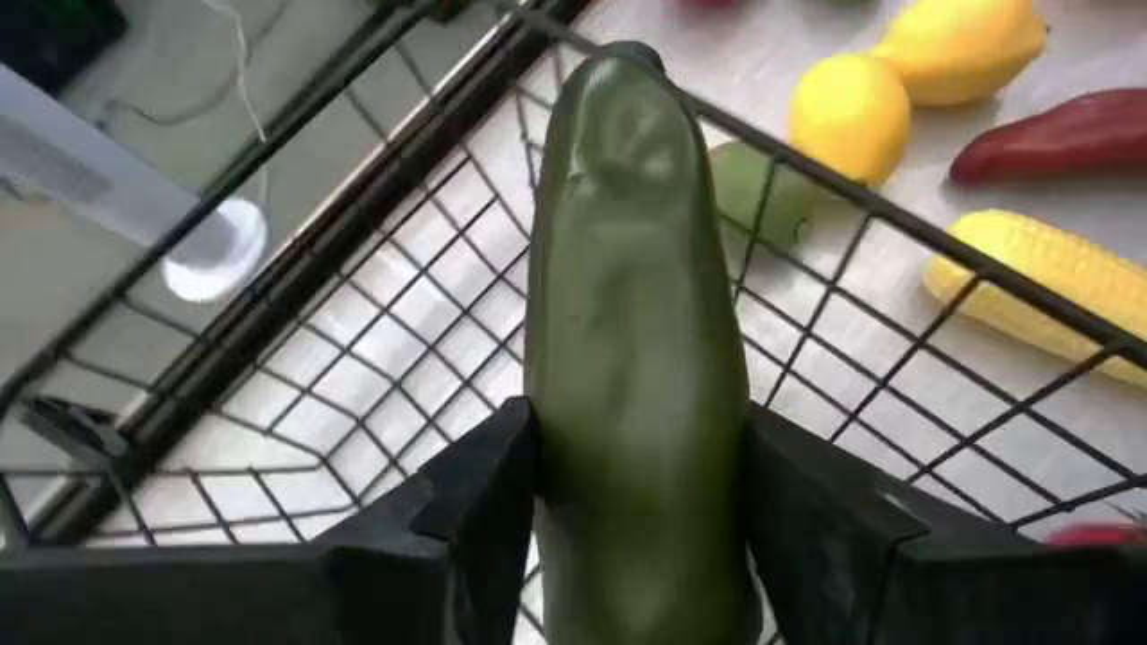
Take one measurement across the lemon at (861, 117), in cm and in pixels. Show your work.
True size ≈ 5.2 cm
Edges: (798, 86), (906, 139)
Size in the image = √((906 - 798)² + (139 - 86)²) = 120 px
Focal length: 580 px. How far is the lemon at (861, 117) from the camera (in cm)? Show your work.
Distance = focal length · true size / size in the image = 580 · 5.2 / 120 = 25.1 cm
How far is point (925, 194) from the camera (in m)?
0.273
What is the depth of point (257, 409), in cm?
30.4
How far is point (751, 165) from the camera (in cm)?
25.3
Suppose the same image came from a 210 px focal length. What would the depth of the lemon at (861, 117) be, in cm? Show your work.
Distance = focal length · true size / size in the image = 210 · 5.2 / 120 = 9.1 cm
